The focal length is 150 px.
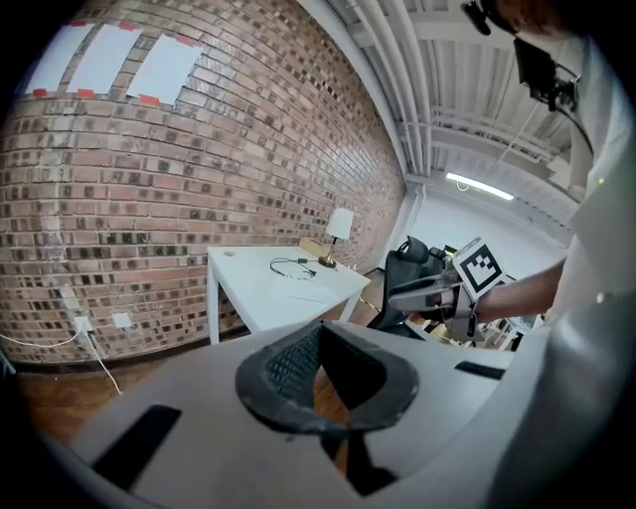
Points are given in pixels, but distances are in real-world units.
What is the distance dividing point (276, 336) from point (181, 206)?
750 millimetres

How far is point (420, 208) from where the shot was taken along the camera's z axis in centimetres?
327.4

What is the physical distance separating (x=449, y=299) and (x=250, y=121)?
95.7 cm

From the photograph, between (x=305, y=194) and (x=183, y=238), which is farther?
(x=305, y=194)

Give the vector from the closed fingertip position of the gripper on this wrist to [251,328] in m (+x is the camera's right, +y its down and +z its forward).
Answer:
(-0.199, 0.174, 0.267)

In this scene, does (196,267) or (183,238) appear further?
(196,267)

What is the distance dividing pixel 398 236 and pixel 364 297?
7.032 ft

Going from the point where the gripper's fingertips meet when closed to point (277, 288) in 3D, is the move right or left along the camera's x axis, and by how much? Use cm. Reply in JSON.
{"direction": "left", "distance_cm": 16.9}

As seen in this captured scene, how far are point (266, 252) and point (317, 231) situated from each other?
573mm

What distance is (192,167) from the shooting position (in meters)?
0.47

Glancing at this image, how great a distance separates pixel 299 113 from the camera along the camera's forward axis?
0.72m

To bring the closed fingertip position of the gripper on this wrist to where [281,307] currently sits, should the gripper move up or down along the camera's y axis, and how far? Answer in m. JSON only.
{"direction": "down", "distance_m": 0.139}

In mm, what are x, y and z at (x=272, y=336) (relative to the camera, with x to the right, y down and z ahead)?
(-28, 53, 81)

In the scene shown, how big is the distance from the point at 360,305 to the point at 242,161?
7.138 feet

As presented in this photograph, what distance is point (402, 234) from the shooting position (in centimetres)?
357.2

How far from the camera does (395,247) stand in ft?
12.08

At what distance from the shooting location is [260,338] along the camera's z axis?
7.7 centimetres

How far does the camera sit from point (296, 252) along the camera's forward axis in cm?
106.0

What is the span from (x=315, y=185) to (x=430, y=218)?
3471mm

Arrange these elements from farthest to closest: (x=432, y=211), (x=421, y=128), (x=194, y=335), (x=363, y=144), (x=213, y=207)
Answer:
(x=432, y=211) > (x=421, y=128) > (x=363, y=144) > (x=194, y=335) > (x=213, y=207)

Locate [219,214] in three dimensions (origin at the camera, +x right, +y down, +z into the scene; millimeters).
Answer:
(-496, -173, 655)

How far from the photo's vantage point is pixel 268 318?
0.40m

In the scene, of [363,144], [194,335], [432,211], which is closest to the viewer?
[194,335]

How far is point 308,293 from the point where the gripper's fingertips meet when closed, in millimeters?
503

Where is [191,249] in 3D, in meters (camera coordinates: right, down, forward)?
(-0.622, 0.000, 0.601)

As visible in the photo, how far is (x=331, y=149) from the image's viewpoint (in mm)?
1044

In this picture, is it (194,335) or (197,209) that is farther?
(194,335)
